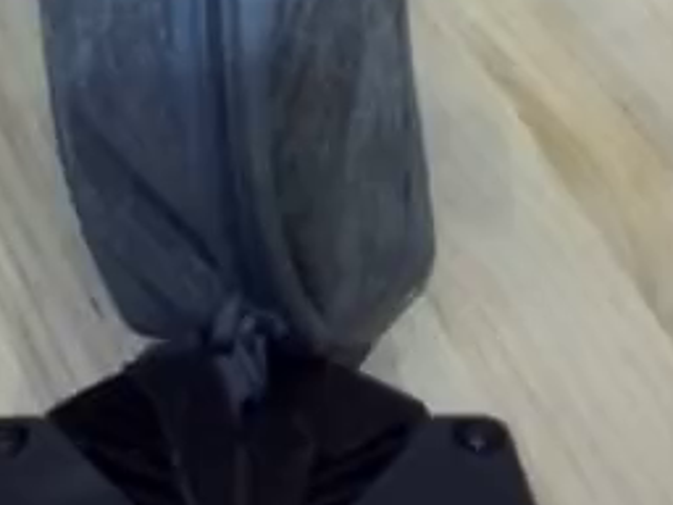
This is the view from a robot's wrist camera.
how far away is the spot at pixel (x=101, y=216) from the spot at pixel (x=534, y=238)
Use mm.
107mm
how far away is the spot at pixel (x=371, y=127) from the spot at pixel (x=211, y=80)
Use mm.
56mm
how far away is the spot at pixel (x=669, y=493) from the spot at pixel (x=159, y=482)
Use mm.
127mm
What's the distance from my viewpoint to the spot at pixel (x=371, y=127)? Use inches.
7.9in
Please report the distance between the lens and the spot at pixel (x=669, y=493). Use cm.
22.3cm
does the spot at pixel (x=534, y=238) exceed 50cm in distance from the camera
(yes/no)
No
